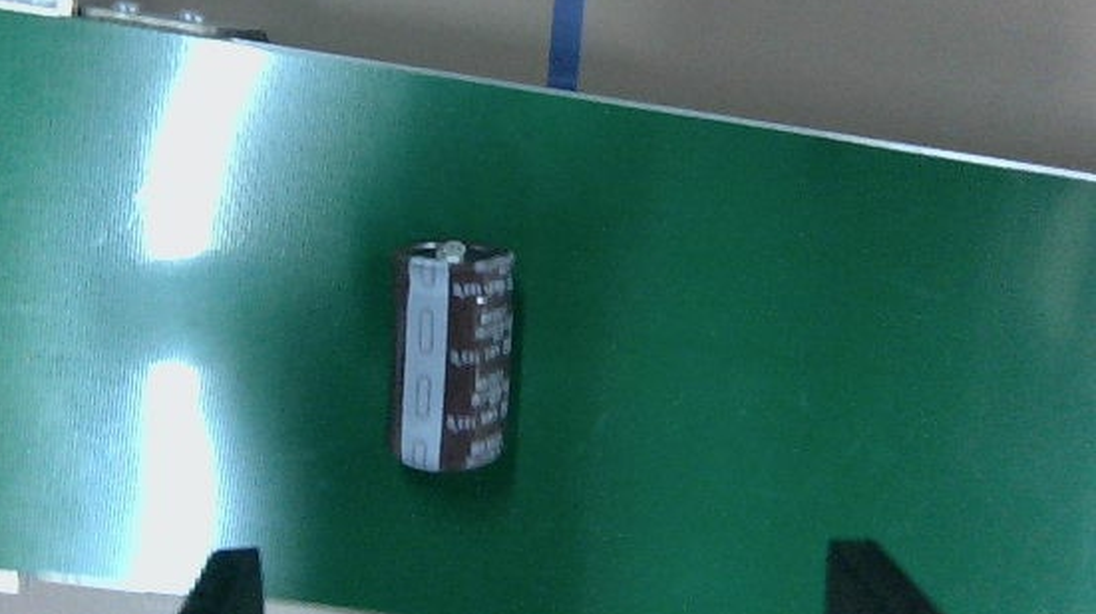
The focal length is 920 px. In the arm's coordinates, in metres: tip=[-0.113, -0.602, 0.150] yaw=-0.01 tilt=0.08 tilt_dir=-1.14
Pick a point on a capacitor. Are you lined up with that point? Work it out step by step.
Capacitor: at (452, 374)
Spot straight below the gripper: (502, 405)
Gap right in the picture ~ -0.013 m
Gap up in the picture ~ 0.011 m
Picture right, in the arm's axes = (cos(yaw), sin(yaw)) = (cos(-0.01), sin(-0.01)) = (1.000, -0.010)
Picture up, in the arm's axes = (-sin(yaw), cos(yaw)) = (0.010, 1.000)
Move = gap right * picture right + gap up * picture up = -0.013 * (1.000, -0.010) + 0.011 * (0.010, 1.000) = (-0.013, 0.011) m
New position = tip + move = (-0.113, -0.602) + (-0.013, 0.011) = (-0.126, -0.591) m
Distance to move = sqrt((-0.013)**2 + 0.011**2) = 0.017 m
Lined up (within 0.02 m)? 0.017 < 0.02, so yes
